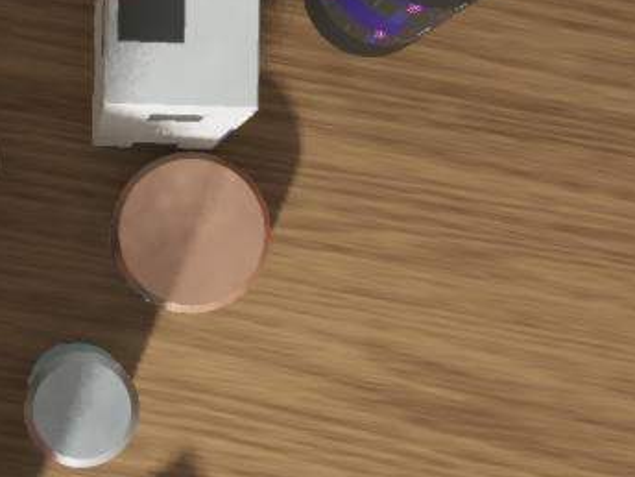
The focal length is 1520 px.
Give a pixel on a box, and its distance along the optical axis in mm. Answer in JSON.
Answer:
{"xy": [176, 36], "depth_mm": 642}

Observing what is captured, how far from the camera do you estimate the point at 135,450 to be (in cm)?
82.1

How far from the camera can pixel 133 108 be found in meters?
0.646

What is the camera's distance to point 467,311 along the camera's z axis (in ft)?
2.807

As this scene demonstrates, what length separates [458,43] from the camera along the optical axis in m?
0.859

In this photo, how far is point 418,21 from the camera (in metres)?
0.737

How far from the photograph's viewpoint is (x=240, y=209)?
0.799m

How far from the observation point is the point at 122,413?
0.687 m

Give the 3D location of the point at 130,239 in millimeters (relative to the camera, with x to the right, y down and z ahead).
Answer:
(-98, 0, 789)

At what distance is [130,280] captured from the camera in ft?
2.594
